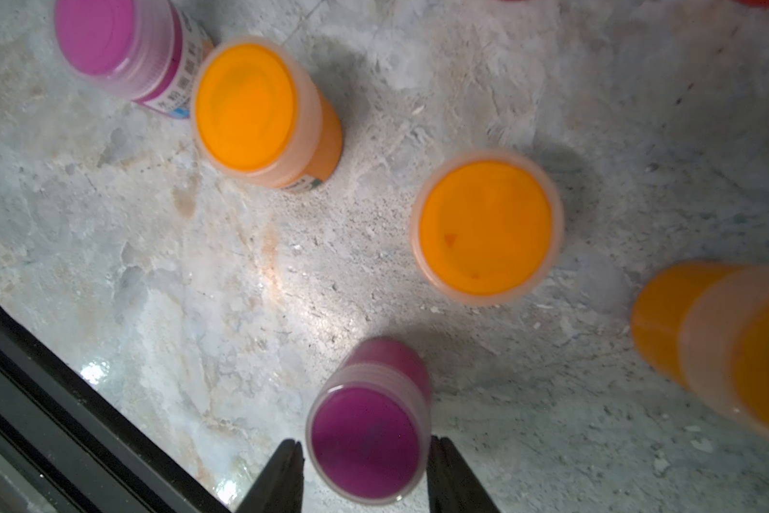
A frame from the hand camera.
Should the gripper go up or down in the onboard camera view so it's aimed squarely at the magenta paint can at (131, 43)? up
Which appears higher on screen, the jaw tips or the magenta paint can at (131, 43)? the magenta paint can at (131, 43)
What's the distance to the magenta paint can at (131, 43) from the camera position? ~90 millimetres
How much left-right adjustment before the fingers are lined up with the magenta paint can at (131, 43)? 64 millimetres left
